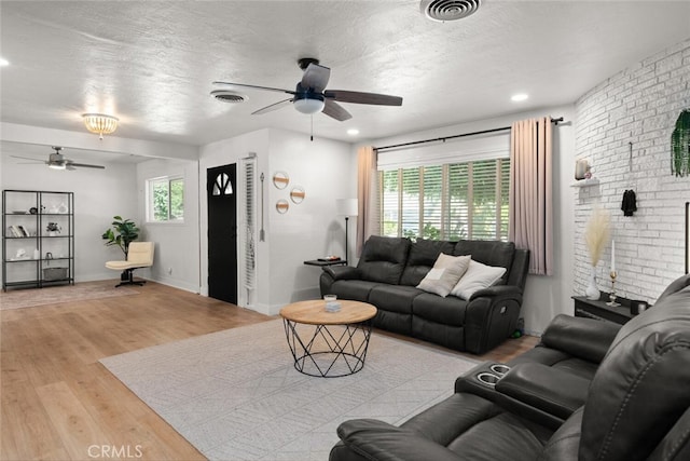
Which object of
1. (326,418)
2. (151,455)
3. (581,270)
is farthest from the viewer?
(581,270)

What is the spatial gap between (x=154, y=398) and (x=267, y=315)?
8.13ft

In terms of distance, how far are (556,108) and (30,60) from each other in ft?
15.8

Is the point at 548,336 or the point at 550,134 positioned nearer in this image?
the point at 548,336

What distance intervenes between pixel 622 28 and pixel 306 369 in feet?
10.9

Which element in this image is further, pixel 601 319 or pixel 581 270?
pixel 581 270

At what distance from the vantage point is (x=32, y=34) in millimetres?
2521

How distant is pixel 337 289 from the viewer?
15.7ft

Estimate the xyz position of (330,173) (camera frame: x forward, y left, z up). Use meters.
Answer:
(5.97, 0.22, 0.88)

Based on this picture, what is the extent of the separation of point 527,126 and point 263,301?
3.93 meters

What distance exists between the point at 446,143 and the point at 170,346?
13.2 ft

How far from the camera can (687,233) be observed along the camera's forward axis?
252cm

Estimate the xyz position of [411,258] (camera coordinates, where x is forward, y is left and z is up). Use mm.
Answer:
(4996, -850, -359)

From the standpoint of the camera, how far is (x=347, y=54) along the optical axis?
2.82 meters

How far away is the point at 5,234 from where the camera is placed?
7.13m

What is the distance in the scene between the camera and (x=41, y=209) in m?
7.45

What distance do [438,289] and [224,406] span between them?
2380 mm

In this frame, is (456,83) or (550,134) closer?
(456,83)

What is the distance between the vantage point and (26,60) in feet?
9.67

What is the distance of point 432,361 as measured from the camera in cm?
351

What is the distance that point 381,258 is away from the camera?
5.28 metres

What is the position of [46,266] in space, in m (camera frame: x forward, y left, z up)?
(7.65, 5.85, -0.70)

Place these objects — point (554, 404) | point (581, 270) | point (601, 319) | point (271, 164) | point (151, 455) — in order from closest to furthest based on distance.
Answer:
1. point (554, 404)
2. point (151, 455)
3. point (601, 319)
4. point (581, 270)
5. point (271, 164)
